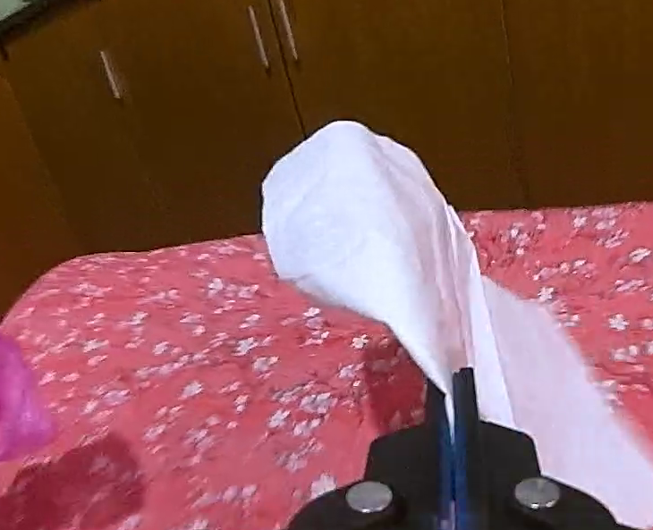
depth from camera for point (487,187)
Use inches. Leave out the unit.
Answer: 36.0
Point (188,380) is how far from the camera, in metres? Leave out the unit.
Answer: 0.297
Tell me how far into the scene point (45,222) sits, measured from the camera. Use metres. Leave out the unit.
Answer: 1.281
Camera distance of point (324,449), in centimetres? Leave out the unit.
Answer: 23.5
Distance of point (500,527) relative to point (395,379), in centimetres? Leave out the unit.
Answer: 18.2
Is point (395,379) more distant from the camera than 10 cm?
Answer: Yes
